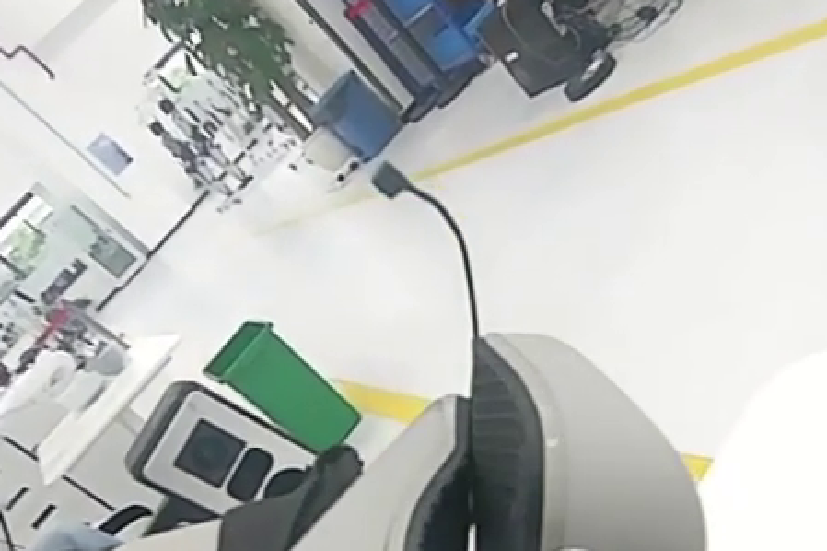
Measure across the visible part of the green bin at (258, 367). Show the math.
Physical size ~ 47.8 cm
Edges: (227, 341), (349, 433)
Apparent size = sqrt((349 - 227)**2 + (433 - 341)**2) = 153 px
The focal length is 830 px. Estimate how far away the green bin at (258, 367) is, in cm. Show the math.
Distance from the camera = focal length * physical size / apparent size = 830 * 47.8 / 153 = 259.3 cm
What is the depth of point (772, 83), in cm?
231.6
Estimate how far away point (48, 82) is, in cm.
588.3
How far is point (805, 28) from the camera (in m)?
2.39
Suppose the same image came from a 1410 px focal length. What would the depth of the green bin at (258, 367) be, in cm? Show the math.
Distance from the camera = focal length * physical size / apparent size = 1410 * 47.8 / 153 = 440.5 cm
